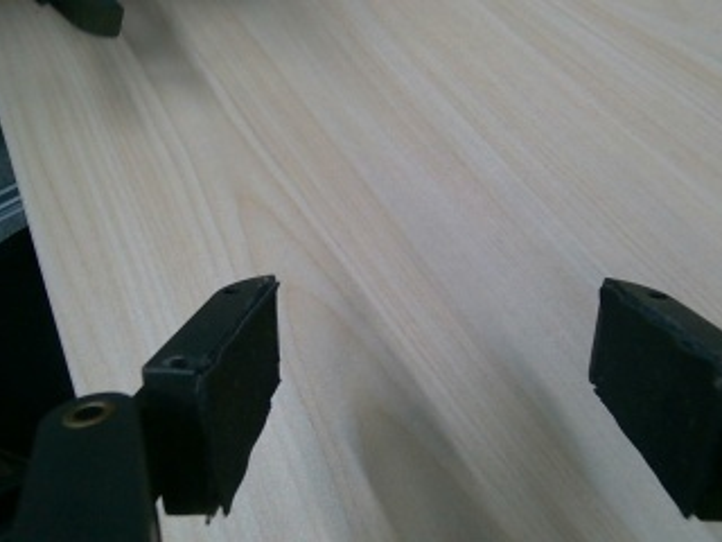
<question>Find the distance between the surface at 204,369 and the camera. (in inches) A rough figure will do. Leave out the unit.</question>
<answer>3</answer>
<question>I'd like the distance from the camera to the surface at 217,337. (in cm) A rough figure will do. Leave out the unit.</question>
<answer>7</answer>
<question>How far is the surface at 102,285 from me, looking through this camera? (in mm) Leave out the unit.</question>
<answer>162</answer>
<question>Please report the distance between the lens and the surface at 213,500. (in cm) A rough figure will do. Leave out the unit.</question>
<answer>7</answer>
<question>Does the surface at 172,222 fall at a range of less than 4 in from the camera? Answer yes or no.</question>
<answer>No</answer>
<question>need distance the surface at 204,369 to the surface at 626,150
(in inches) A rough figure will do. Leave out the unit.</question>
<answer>6</answer>
